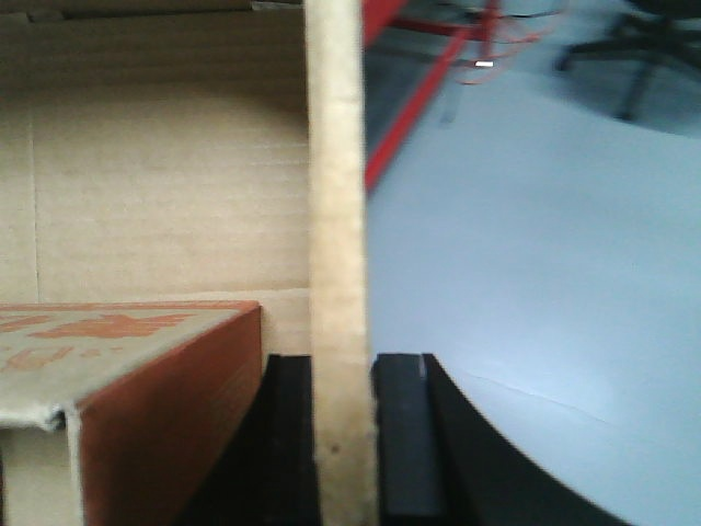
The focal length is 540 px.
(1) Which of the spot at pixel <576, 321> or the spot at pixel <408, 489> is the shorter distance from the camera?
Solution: The spot at pixel <408, 489>.
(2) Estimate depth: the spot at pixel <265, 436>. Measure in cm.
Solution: ~8.5 cm.
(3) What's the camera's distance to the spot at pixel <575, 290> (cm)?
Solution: ~114.8 cm.
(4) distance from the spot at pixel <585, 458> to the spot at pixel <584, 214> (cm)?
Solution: ~53.9 cm.
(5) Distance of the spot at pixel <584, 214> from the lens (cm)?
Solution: ~126.4 cm.
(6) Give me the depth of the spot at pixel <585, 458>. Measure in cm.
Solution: ~101.8 cm.
